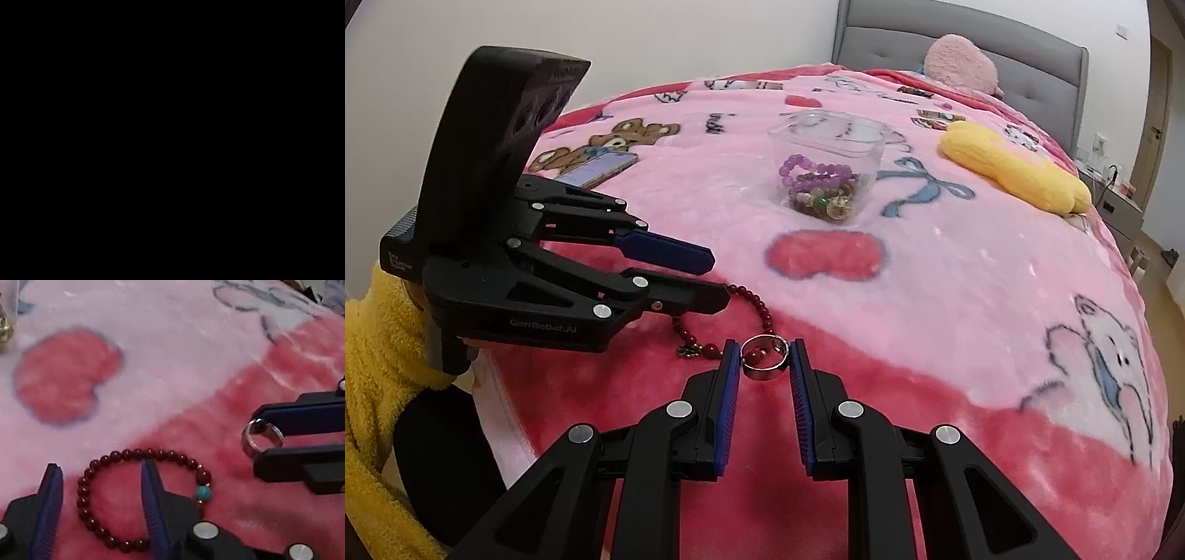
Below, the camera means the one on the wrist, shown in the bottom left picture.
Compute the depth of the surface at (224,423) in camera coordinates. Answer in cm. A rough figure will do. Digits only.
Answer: 18
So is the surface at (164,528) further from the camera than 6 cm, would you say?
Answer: Yes
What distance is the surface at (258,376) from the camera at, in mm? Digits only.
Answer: 213
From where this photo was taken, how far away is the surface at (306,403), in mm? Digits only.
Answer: 133
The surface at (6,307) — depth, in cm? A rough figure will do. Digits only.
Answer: 17
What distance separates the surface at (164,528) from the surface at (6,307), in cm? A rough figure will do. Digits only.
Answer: 17
